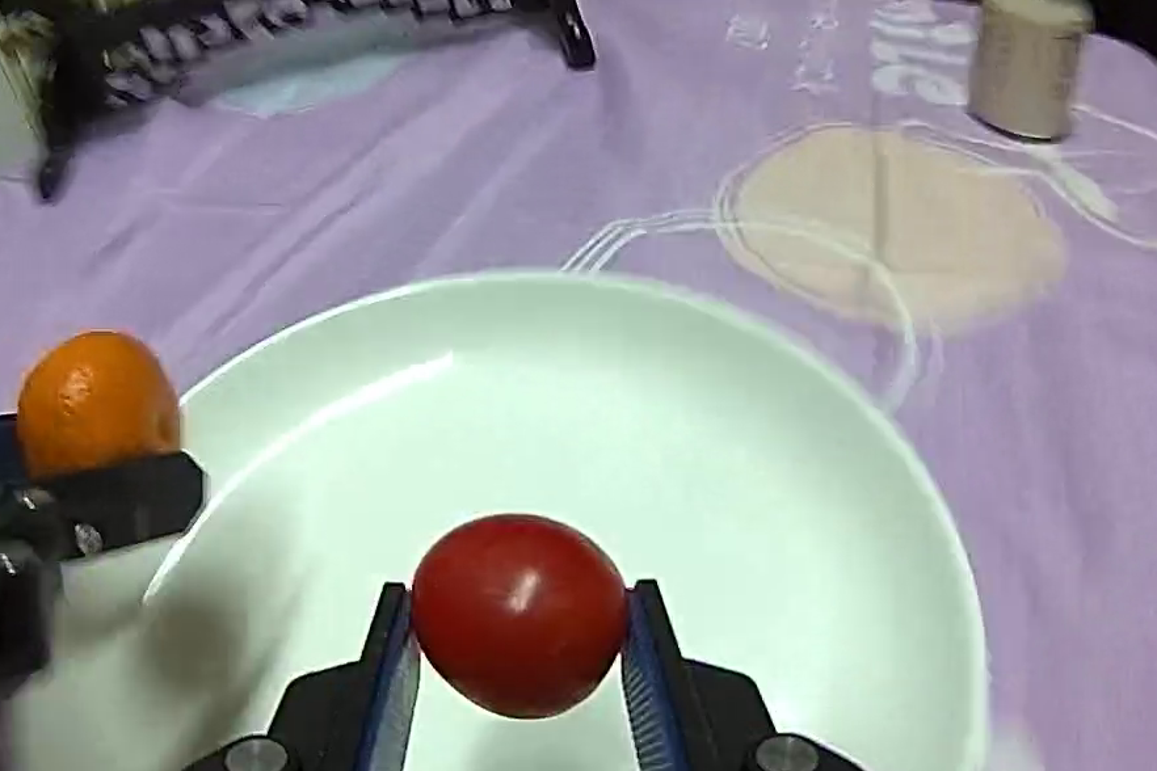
how wide is the red tomato, more than 20 millimeters?
a: No
b: Yes
Answer: b
Could you estimate how far the red tomato is from the camera?
a: 59 millimeters
b: 106 millimeters
Answer: b
